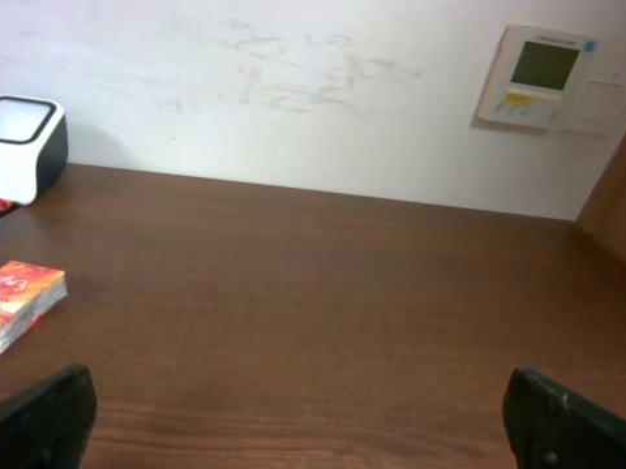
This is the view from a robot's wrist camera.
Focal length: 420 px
Please tell me the depth of point <492, 91> as seen from the camera. Measure in centimeters. Number only. 61.3
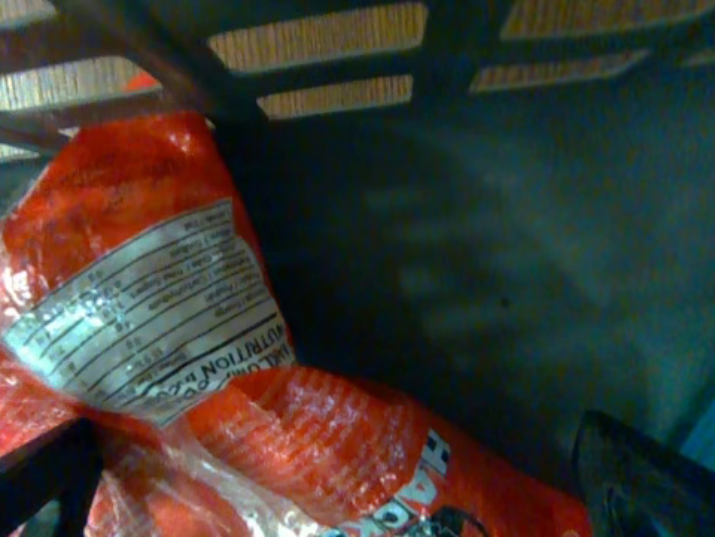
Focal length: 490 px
Please tell me the depth of point <435, 467> as seen from the camera. Measure in centimeters. Number only. 8.2
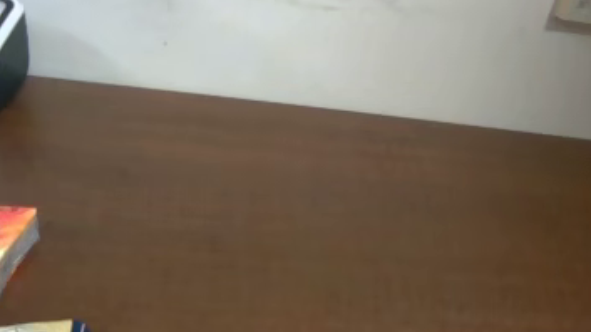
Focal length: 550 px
Please tell me the depth of point <154, 240> as seen from the camera. Measure in centimeters. Number only. 38.9
